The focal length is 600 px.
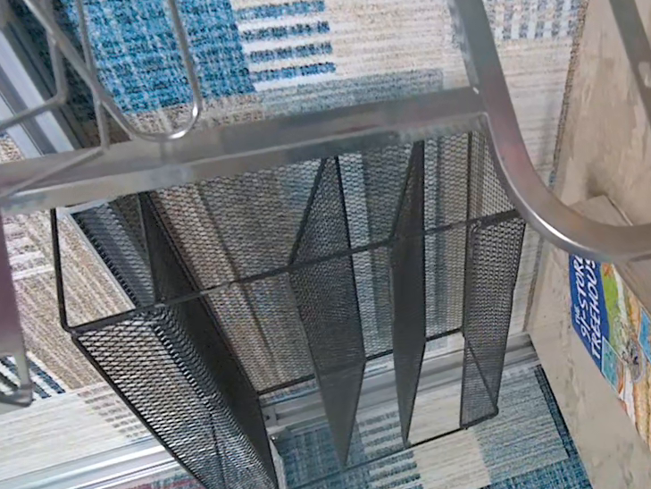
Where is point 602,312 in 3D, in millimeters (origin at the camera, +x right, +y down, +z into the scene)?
(216, 47, 443)

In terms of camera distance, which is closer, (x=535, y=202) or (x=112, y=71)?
(x=535, y=202)

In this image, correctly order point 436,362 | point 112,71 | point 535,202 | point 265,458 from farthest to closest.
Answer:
point 436,362 → point 265,458 → point 112,71 → point 535,202

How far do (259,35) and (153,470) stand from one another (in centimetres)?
53.6

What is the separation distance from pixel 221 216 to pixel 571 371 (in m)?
0.373

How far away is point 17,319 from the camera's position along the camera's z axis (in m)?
0.224

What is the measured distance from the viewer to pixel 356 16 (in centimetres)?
48.2

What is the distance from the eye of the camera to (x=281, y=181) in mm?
573

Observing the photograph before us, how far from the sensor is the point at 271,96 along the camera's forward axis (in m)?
0.520

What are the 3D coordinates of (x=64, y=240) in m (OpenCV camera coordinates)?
(-0.192, 0.004, 0.579)

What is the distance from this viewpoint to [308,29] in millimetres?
487

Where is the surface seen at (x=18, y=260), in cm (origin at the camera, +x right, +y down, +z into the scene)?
(-22.6, 1.9, 58.4)

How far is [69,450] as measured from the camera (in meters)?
0.789

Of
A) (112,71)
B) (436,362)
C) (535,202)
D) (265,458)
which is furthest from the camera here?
(436,362)

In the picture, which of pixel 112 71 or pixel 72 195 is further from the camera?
pixel 112 71

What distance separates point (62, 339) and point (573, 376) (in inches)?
19.51

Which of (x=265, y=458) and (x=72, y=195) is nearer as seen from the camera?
(x=72, y=195)

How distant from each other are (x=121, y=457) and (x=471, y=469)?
41.9 cm

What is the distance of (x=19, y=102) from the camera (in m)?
0.455

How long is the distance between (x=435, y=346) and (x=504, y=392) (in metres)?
0.139

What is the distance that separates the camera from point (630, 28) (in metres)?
0.248

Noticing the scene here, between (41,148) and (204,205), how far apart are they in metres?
0.132

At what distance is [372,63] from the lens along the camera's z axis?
50.9cm
